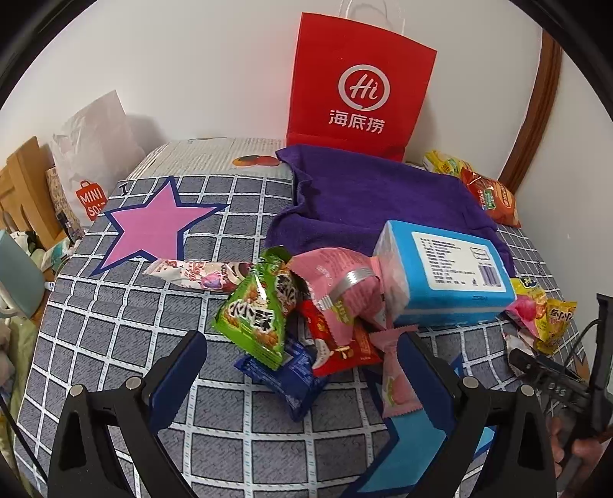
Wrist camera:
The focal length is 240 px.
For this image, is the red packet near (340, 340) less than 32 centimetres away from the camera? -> Yes
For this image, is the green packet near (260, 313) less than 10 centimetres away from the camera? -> No
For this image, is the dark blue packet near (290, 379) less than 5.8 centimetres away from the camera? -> No
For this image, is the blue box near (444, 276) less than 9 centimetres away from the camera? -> No
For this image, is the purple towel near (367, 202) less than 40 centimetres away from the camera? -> Yes
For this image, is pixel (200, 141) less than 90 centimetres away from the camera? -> Yes
